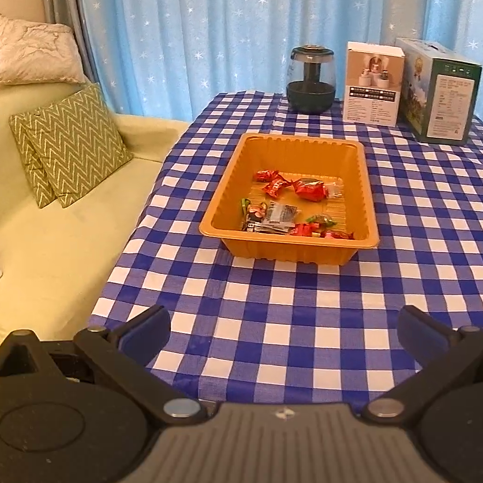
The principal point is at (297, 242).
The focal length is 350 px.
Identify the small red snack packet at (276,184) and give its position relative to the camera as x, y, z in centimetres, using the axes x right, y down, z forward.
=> [-1.3, -6.4, 56.4]
